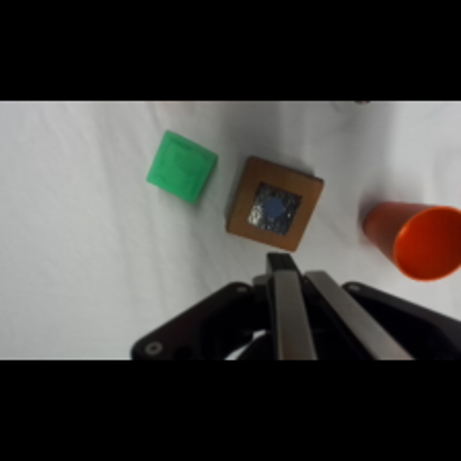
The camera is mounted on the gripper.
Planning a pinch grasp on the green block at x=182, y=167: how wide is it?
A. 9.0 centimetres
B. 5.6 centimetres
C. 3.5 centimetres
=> B
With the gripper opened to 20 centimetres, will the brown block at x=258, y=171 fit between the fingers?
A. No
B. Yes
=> B
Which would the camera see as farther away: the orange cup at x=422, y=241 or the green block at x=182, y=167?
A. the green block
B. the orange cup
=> B
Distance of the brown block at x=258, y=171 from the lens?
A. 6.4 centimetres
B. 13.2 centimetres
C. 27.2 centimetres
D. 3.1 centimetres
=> C
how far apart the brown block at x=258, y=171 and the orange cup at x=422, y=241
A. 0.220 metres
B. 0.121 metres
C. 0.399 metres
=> A
